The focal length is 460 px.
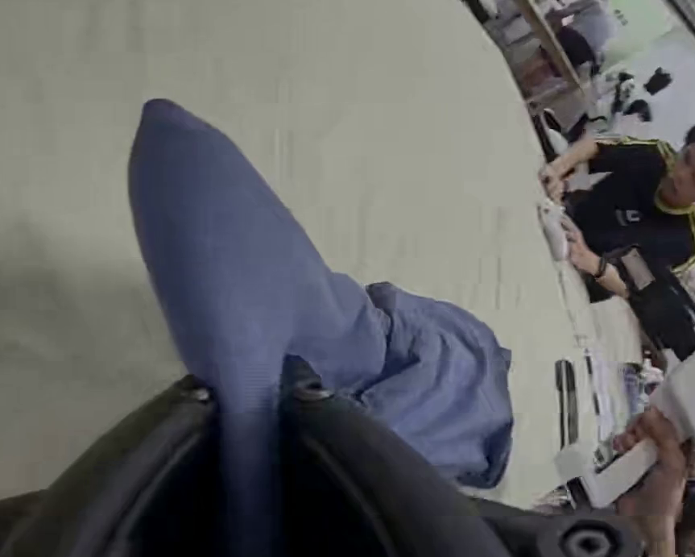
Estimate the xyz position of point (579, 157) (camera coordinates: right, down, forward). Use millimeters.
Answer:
(672, -297, 1192)

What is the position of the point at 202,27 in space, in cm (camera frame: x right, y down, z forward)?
(-10.3, -18.3, 28.8)

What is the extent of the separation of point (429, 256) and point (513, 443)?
10.35 inches

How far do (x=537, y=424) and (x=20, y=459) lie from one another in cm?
61.0

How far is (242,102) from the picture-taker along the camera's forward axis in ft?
0.996

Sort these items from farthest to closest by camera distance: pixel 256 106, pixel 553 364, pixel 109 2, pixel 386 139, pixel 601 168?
pixel 601 168 > pixel 553 364 > pixel 386 139 > pixel 256 106 > pixel 109 2

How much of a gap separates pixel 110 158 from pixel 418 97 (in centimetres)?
46.9

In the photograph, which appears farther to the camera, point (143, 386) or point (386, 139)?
point (386, 139)

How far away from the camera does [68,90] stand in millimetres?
193

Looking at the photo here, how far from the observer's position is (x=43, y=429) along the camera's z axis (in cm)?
16.1

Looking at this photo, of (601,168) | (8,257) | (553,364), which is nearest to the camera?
(8,257)

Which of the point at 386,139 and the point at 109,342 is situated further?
the point at 386,139

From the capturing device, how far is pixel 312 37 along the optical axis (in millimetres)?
411

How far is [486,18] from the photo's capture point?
4068mm

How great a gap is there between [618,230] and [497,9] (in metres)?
3.915

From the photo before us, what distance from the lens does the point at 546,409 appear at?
64.2 cm

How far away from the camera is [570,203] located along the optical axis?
4.544 ft

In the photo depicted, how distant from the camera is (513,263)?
2.231 feet

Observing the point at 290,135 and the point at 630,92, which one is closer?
the point at 290,135

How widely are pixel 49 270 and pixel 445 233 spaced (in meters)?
0.421

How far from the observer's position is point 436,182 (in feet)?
1.758

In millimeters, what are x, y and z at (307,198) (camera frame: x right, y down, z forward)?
(-29, -59, 335)

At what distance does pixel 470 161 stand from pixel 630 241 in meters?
0.902
